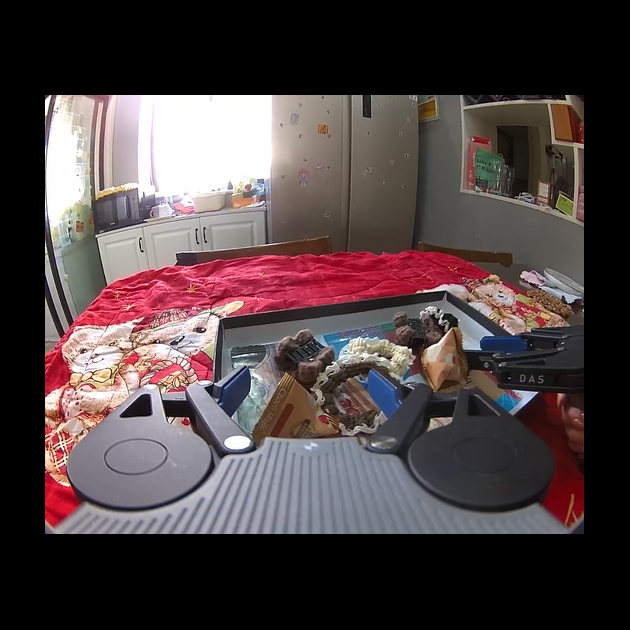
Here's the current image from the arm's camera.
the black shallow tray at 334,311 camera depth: 0.297 m
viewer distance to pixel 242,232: 1.623 m
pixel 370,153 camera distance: 1.217 m
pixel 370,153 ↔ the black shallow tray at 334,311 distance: 1.325 m
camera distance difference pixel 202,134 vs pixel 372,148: 0.393 m
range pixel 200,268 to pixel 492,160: 1.377 m
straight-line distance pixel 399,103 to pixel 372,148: 0.401 m
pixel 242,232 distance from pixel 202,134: 1.060 m
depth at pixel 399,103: 1.081 m
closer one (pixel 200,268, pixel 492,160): Pixel 200,268
